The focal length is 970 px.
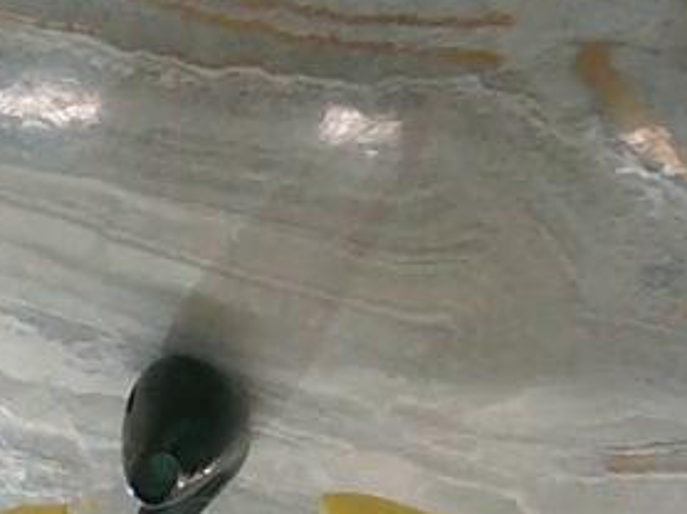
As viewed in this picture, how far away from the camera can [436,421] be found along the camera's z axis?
0.367 feet

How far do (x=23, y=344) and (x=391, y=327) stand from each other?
0.04 m

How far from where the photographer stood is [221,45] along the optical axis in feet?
0.28

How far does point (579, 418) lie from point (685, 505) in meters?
0.02

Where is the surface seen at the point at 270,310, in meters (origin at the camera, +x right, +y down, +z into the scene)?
(-0.008, 0.006, 0.104)

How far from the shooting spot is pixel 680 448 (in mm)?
110

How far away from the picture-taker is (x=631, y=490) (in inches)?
4.54

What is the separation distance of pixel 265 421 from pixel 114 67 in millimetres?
47

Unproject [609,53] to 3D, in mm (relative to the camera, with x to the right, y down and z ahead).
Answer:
(22, -17, 83)

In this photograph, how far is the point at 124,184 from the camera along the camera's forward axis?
9.6cm

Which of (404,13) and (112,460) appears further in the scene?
(112,460)

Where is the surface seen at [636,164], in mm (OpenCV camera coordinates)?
(25, -8, 90)

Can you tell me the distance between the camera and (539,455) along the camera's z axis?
0.11m

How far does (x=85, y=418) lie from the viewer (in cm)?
11.8

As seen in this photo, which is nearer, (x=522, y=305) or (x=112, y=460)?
(x=522, y=305)

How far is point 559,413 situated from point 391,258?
0.03 metres

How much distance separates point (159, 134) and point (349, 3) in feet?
0.07

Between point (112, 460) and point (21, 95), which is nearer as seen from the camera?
point (21, 95)

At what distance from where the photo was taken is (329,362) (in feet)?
0.35

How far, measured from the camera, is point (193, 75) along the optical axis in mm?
87

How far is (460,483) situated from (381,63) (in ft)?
0.18
